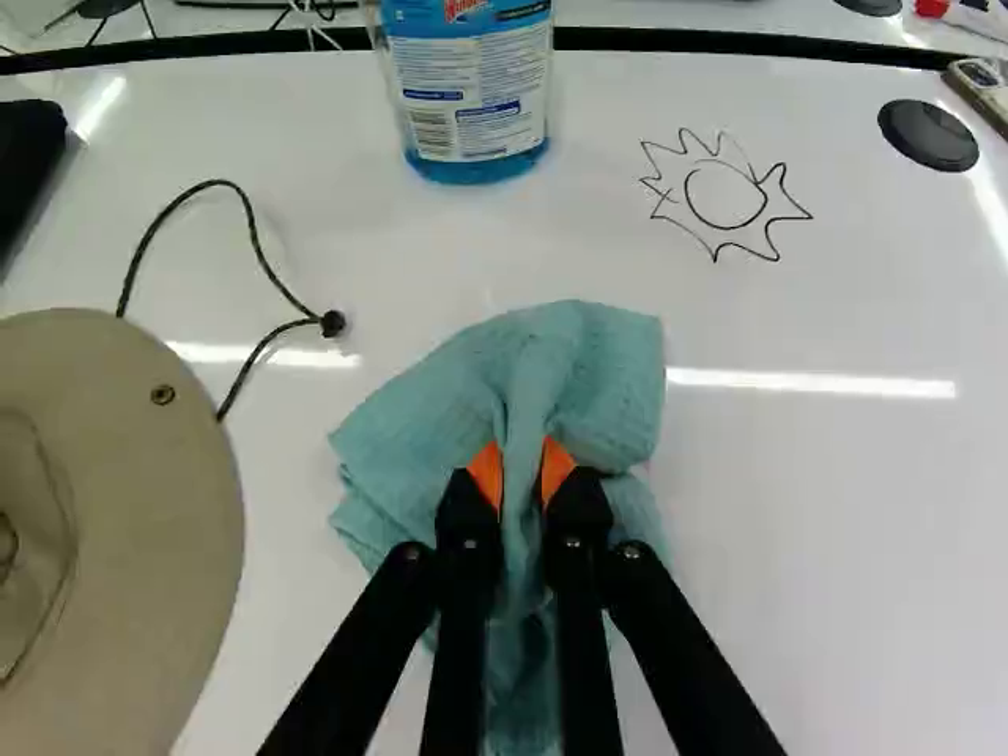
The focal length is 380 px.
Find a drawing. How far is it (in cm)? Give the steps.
Position in the image: (726, 196)
Opposite edges: (646, 140), (772, 229)
Span in the image = sqrt((772 - 646)**2 + (229 - 140)**2) = 154 px
Real span ~ 12.3 cm
Depth = focal length * real span / span in the image = 380 * 12.3 / 154 = 30.4 cm
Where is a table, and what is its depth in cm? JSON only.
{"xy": [835, 552], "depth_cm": 20.1}
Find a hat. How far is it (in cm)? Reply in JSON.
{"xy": [166, 536], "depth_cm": 19.8}
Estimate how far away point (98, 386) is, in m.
0.227
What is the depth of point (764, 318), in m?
0.251
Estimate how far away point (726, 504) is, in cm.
21.0
